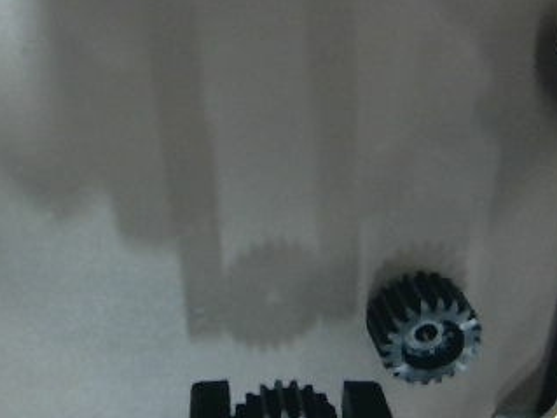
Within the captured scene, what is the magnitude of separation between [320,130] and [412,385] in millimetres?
69

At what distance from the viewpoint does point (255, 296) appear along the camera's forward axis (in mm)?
172

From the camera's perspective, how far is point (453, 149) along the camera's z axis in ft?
0.533

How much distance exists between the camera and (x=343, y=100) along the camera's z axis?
153mm

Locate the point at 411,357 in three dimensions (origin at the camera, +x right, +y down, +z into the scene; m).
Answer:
(0.028, 0.031, 0.176)

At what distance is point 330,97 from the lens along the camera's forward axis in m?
0.152

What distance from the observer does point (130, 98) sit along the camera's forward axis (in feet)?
0.477

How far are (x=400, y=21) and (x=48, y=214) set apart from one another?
2.98 inches

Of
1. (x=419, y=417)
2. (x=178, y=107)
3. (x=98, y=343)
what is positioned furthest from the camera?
(x=419, y=417)

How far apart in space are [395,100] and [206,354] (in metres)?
0.068

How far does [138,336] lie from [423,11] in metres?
0.087

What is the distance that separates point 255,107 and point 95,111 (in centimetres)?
3.0

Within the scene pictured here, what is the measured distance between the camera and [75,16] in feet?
0.447

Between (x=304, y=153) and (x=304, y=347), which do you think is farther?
(x=304, y=347)

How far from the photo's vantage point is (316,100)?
0.152 metres

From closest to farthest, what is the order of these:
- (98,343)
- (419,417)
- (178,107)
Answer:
(178,107) < (98,343) < (419,417)

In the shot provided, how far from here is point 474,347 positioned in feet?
0.567

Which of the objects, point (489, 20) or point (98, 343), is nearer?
point (489, 20)

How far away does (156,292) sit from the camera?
0.167 m

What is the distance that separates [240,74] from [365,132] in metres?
0.028

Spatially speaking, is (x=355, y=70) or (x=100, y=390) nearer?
(x=355, y=70)

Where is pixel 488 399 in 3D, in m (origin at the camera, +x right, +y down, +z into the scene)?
(0.049, 0.044, 0.197)

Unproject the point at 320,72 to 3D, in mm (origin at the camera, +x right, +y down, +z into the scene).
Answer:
(8, -25, 149)
